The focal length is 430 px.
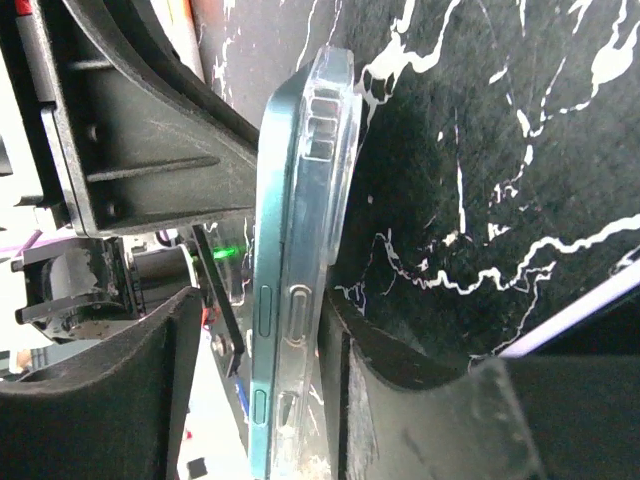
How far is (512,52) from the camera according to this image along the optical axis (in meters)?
0.098

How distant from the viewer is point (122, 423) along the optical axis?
2.78 inches

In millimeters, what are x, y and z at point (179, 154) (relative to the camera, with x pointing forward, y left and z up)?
(162, 54, 33)

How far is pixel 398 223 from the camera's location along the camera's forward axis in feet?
0.468

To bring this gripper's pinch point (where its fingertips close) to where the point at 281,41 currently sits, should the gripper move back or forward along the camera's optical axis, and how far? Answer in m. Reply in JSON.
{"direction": "forward", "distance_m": 0.042}

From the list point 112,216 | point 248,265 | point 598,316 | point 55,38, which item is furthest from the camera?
point 248,265

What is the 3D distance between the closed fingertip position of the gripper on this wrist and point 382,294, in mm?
45

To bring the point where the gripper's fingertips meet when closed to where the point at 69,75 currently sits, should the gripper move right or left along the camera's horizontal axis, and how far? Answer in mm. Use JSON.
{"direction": "left", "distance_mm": 65}

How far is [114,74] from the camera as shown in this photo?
0.490 feet

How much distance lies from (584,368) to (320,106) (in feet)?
0.263

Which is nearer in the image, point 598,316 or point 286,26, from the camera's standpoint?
point 598,316

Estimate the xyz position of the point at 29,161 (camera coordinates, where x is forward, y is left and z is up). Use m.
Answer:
(0.146, 0.105, 0.028)

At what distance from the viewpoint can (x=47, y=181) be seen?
0.152 metres

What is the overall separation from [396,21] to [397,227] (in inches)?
2.40

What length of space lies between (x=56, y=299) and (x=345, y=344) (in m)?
0.313

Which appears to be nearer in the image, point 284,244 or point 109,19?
point 284,244

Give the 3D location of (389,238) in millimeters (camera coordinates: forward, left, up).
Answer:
(148, -23, 0)

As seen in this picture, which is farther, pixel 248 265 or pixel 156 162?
pixel 248 265

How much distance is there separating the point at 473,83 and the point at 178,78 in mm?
117

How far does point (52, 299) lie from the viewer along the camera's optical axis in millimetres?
327

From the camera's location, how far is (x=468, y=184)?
0.378 ft

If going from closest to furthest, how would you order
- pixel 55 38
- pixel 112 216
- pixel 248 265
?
pixel 55 38 → pixel 112 216 → pixel 248 265

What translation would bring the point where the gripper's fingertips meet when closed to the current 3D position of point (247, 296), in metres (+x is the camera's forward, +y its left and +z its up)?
(0.172, 0.033, -0.023)

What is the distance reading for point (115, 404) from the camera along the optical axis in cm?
6.8

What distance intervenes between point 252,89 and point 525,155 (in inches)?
6.43

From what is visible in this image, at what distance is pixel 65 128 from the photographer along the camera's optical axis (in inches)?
5.70

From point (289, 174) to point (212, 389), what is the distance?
45.3 centimetres
